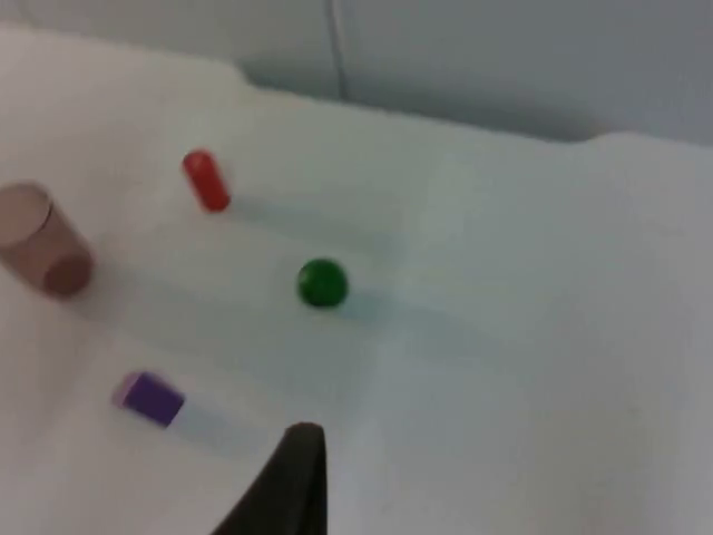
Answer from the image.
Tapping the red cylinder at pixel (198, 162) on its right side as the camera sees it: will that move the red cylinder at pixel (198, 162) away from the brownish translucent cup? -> no
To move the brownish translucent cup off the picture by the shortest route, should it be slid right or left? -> left
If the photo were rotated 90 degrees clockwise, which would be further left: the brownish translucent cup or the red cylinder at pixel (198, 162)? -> the brownish translucent cup
